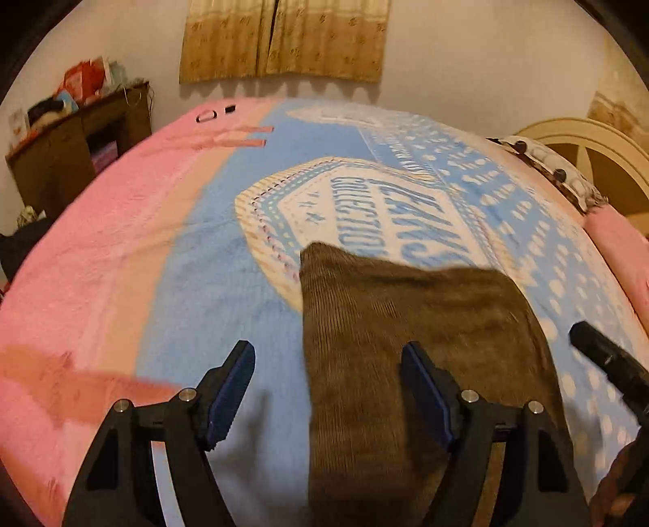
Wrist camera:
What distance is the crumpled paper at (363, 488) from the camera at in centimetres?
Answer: not in this picture
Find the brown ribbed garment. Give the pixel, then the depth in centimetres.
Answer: (406, 333), 15.3 cm
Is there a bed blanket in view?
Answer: yes
